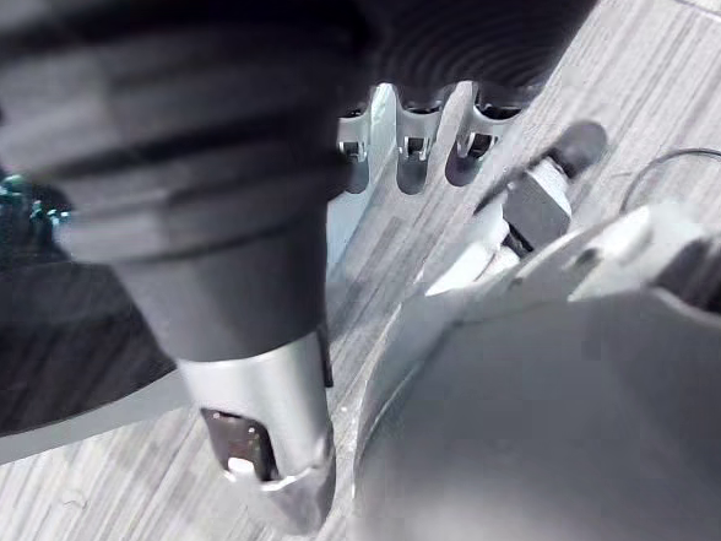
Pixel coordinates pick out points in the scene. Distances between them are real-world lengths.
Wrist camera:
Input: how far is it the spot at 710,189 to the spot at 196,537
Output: about 101.3 centimetres
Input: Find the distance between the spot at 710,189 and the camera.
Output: about 52.1 centimetres
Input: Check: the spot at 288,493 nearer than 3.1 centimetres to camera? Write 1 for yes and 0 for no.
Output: 0
